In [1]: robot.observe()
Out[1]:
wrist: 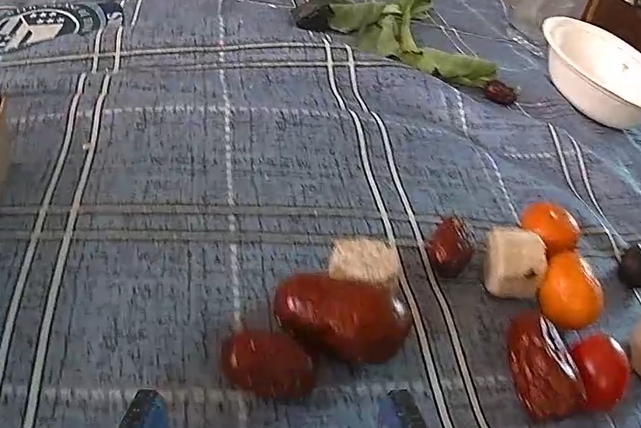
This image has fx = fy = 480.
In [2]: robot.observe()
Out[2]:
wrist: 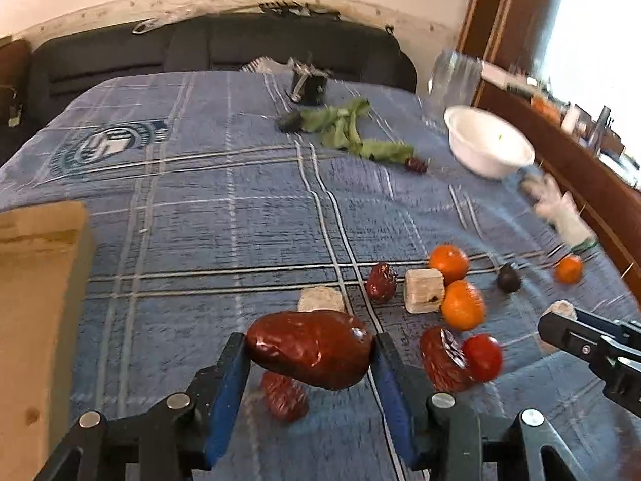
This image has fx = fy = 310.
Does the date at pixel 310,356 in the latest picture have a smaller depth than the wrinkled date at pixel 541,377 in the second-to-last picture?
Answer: Yes
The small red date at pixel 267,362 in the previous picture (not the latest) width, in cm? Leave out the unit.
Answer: 2.9
